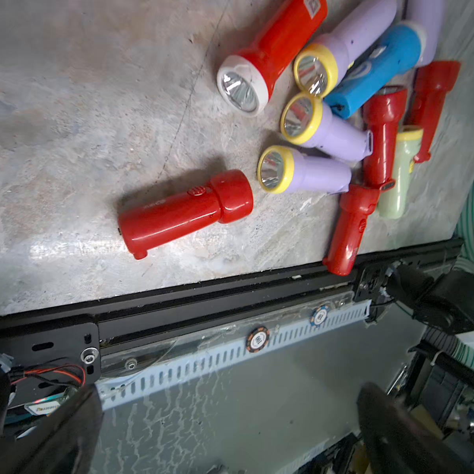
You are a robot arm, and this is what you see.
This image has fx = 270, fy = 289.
With 4 inches more along my pointing direction, would I still be short of the red flashlight at <152, 224>? Answer yes or no.
yes
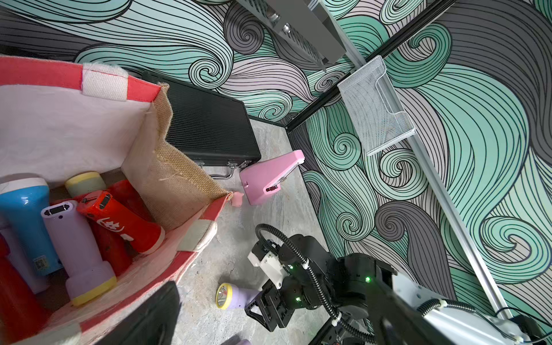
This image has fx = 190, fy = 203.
With 3 inches more along my pointing direction, would I still be short of the red flashlight at <100, 207>? Answer yes or no.
yes
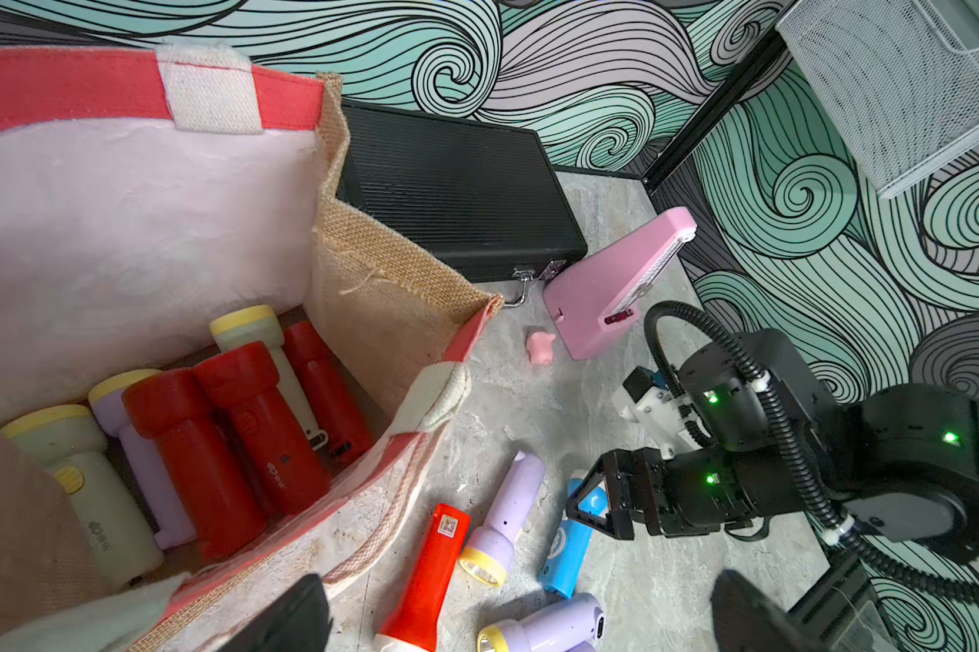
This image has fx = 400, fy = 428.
With 7 inches more along my pointing direction, would I still be short of the pink metronome? Answer yes or no.
yes
